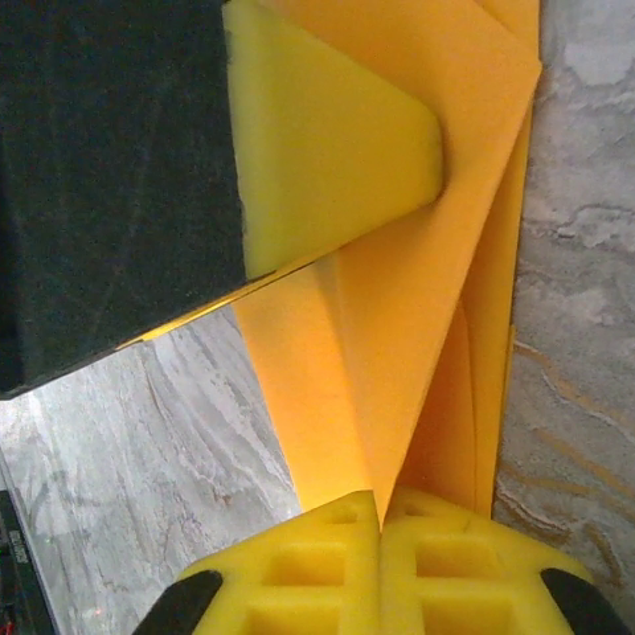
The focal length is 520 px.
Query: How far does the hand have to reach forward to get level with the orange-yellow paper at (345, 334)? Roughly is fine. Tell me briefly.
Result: It's 1 inch.
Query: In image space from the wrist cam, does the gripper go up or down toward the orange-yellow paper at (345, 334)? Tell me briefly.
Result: Up in the wrist-cam view.
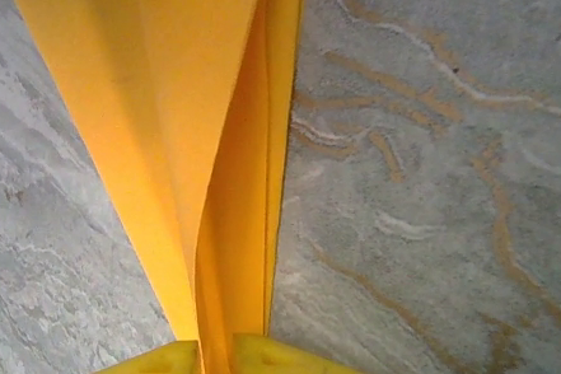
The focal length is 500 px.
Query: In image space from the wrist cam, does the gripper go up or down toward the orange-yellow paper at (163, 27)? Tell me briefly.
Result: Up in the wrist-cam view.
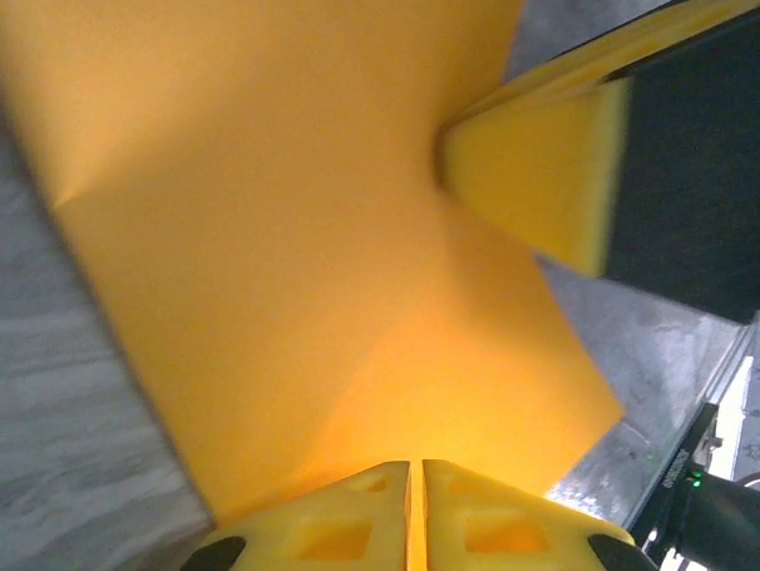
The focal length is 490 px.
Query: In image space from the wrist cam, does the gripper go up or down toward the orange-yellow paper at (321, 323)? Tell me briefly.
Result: Up in the wrist-cam view.
